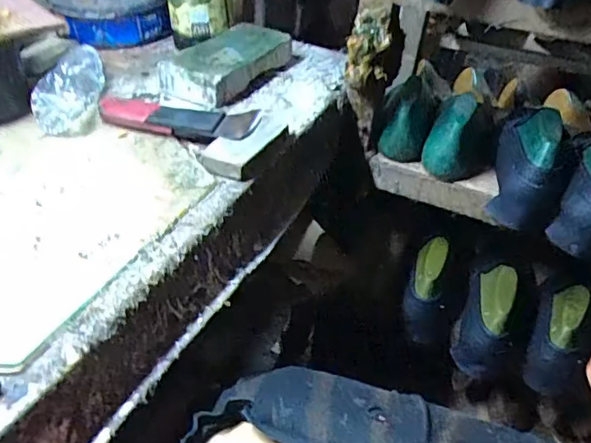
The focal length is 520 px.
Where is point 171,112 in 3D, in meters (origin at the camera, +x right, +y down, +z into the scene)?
(-0.139, -0.122, 0.580)

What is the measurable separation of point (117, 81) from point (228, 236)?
0.339 m

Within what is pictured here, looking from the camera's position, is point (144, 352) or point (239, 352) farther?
point (239, 352)

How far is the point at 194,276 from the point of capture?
0.462 metres

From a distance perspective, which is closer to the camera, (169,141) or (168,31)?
(169,141)

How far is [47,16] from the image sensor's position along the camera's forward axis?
629mm

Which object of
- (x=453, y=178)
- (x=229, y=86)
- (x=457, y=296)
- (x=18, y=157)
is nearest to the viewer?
(x=18, y=157)

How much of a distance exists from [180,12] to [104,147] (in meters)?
0.269

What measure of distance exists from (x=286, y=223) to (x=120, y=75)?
13.12 inches

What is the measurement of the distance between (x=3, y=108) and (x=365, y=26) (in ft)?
1.400

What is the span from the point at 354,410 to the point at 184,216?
219mm

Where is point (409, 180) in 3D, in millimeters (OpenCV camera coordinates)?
(159, -57, 721)

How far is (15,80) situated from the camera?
0.588m

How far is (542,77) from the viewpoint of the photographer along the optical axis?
108.2cm

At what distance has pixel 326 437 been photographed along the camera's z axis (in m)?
0.377

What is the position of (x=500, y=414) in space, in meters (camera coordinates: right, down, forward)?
(0.376, 0.355, 0.951)

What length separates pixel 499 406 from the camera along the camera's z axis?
0.949m

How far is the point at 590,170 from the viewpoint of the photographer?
0.609m

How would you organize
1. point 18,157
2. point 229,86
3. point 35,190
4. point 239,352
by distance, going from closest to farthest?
point 35,190, point 18,157, point 229,86, point 239,352

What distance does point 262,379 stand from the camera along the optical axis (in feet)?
1.445

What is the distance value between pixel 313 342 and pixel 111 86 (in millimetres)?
632

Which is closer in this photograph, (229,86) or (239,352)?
(229,86)

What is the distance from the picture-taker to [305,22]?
42.56 inches
